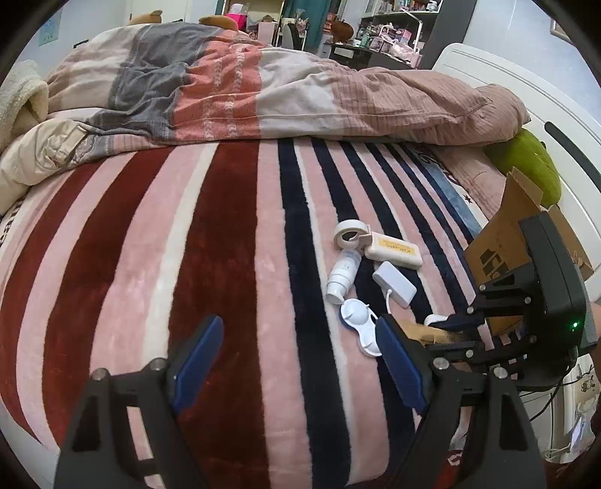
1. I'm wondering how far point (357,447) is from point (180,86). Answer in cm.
About 55.6cm.
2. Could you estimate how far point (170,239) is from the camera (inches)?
About 8.6in.
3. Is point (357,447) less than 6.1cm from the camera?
Nope.
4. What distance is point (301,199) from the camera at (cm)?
About 30.4cm.
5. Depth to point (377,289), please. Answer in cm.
About 24.3cm.
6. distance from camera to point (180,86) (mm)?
About 295mm.
